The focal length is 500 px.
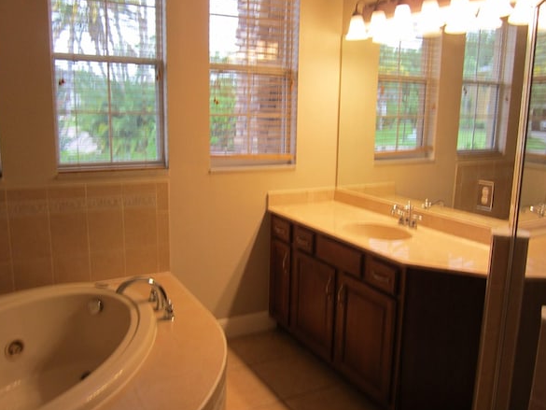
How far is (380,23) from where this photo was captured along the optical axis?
302cm

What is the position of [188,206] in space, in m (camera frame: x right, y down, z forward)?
(-0.51, 0.01, 2.98)

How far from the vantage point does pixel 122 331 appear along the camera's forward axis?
2.33 m

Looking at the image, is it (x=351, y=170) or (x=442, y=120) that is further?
(x=351, y=170)

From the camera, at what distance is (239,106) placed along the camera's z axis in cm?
306

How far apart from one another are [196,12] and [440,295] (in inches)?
77.8

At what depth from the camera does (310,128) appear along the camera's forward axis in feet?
10.8

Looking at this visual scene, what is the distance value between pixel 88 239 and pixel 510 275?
208cm

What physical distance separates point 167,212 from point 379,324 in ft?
4.43

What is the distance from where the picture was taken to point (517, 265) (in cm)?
155

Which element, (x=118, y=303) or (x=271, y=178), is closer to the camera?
(x=118, y=303)

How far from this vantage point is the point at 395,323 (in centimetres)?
223

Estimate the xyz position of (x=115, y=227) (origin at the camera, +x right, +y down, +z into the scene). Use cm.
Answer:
(-87, 12, 277)

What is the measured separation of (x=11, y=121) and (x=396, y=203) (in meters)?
2.12

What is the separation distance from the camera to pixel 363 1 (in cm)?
312

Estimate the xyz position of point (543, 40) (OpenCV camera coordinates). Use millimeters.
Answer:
(798, -484, 1469)

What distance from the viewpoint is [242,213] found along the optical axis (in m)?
3.16

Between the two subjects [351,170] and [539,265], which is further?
[351,170]

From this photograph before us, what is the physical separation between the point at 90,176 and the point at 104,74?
1.80 ft

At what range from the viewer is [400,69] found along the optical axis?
2.99 metres

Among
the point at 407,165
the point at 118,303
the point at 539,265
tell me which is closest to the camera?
the point at 539,265

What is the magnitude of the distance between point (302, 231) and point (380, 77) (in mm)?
1093

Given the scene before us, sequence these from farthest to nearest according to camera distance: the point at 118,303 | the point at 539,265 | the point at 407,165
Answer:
the point at 407,165
the point at 118,303
the point at 539,265
